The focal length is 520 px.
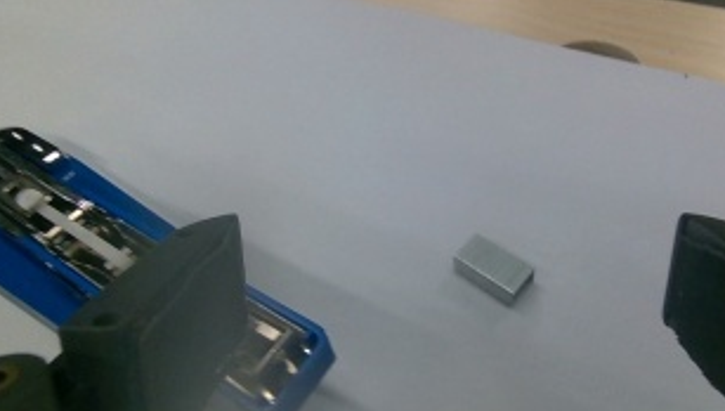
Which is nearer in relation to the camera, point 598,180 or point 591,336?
point 591,336

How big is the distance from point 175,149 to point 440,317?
0.492 feet

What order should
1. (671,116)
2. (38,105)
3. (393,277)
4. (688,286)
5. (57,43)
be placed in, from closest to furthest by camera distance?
(688,286)
(393,277)
(671,116)
(38,105)
(57,43)

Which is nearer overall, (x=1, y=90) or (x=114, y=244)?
(x=114, y=244)

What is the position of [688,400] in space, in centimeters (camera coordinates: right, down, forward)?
(8.9, 5.4, 13.2)

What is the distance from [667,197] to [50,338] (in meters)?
0.223

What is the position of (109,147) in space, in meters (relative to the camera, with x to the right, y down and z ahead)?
(-0.119, -0.028, 0.255)

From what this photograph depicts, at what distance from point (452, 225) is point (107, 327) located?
14.1 cm

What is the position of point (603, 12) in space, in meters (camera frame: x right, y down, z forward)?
(0.146, -0.117, 0.297)

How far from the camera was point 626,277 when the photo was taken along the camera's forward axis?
0.522 feet

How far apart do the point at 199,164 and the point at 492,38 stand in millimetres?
156

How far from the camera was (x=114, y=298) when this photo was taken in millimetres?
67

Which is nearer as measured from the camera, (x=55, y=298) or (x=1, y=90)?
(x=55, y=298)

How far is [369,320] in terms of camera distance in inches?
6.61

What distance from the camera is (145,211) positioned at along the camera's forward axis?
20.7 cm

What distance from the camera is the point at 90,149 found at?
256 millimetres

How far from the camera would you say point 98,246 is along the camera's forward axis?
16.6 centimetres

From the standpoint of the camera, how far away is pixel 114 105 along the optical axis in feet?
0.912

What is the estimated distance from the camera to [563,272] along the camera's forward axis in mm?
165

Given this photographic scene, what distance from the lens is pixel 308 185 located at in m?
0.214

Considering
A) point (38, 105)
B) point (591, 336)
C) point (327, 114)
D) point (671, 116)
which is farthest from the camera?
point (38, 105)

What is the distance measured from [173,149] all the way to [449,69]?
136 mm

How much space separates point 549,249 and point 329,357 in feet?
0.284
